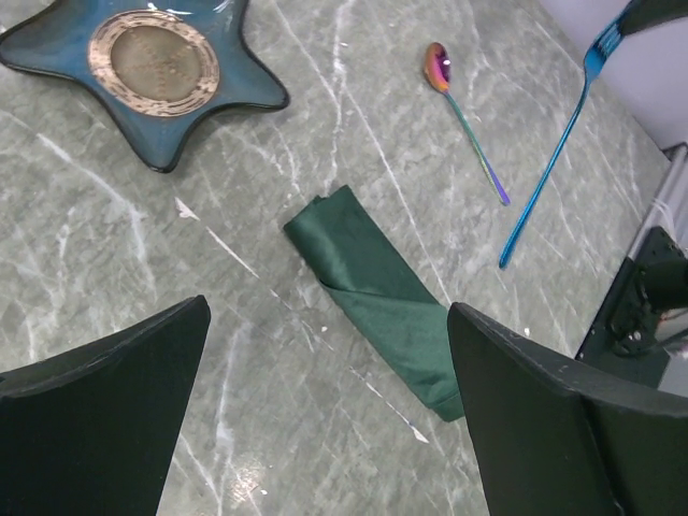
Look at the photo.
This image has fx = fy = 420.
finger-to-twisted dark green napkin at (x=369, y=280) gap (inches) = 9.6
